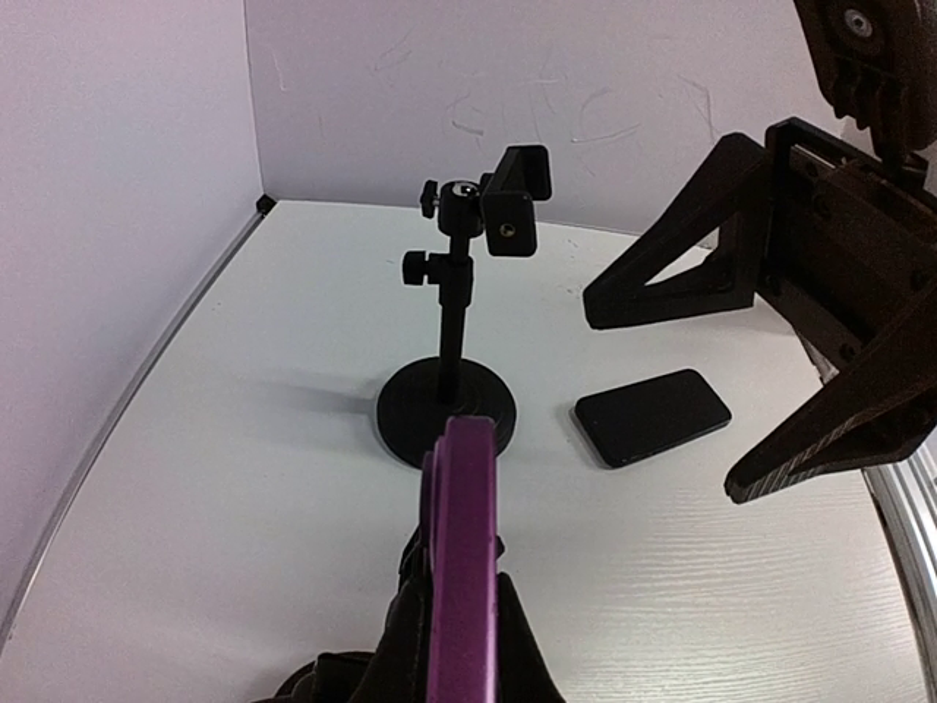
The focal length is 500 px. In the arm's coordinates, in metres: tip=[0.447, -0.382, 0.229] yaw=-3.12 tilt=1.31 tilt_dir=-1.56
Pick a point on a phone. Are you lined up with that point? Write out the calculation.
Phone: at (469, 500)
Going straight down, the gripper lands at: (453, 601)
Error right in the picture ≈ 0.001 m
Error up in the picture ≈ -0.002 m
Picture right, in the arm's axes = (cos(yaw), sin(yaw)) = (cos(-3.12), sin(-3.12)) = (-1.000, -0.022)
Picture up, in the arm's axes = (-sin(yaw), cos(yaw)) = (0.022, -1.000)
Move = error right × picture right + error up × picture up = 0.001 × (-1.000, -0.022) + (-0.002) × (0.022, -1.000) = (-0.001, 0.002) m
Target = tip + move = (0.447, -0.382) + (-0.001, 0.002) = (0.446, -0.380) m
Length of the move = √((-0.001)² + 0.002²) = 0.002 m
Lined up (within 0.02 m)? 0.002 < 0.02, so yes
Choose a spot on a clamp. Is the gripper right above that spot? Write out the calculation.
Clamp: at (466, 293)
Going straight down, the gripper lands at: (453, 601)
Error right in the picture ≈ 0.011 m
Error up in the picture ≈ 0.226 m
Picture right, in the arm's axes = (cos(yaw), sin(yaw)) = (cos(-3.12), sin(-3.12)) = (-1.000, -0.022)
Picture up, in the arm's axes = (-sin(yaw), cos(yaw)) = (0.022, -1.000)
Move = error right × picture right + error up × picture up = 0.011 × (-1.000, -0.022) + 0.226 × (0.022, -1.000) = (-0.006, -0.226) m
Target = tip + move = (0.447, -0.382) + (-0.006, -0.226) = (0.441, -0.608) m
Length of the move = √((-0.006)² + (-0.226)²) = 0.226 m
Lined up (within 0.02 m)? 0.226 ≥ 0.02, so no
